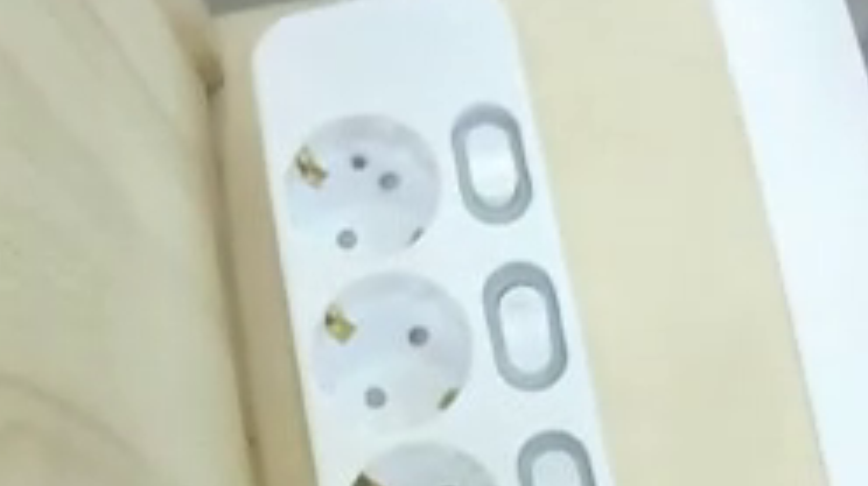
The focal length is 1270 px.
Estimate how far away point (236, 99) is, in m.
0.335
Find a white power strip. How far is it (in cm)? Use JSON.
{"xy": [421, 256], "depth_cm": 30.1}
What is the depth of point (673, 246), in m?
0.339
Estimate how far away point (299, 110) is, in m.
0.308
